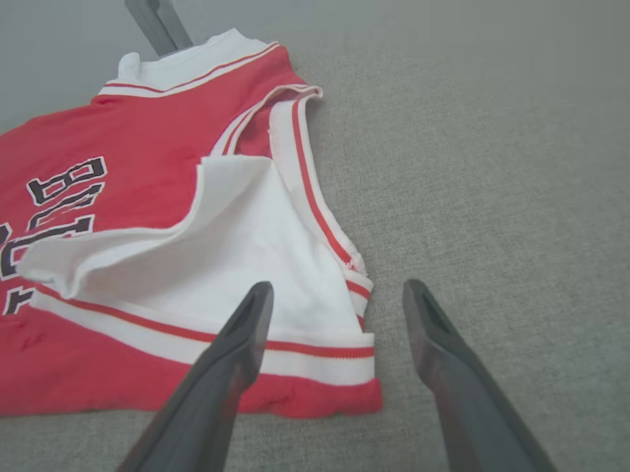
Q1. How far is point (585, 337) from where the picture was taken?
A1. 0.105 m

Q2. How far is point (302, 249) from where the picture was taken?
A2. 0.134 m

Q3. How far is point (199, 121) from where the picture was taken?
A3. 0.226 m

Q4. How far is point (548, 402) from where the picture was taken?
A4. 0.097 m

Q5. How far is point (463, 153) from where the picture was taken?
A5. 0.165 m

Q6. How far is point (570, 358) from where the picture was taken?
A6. 0.103 m

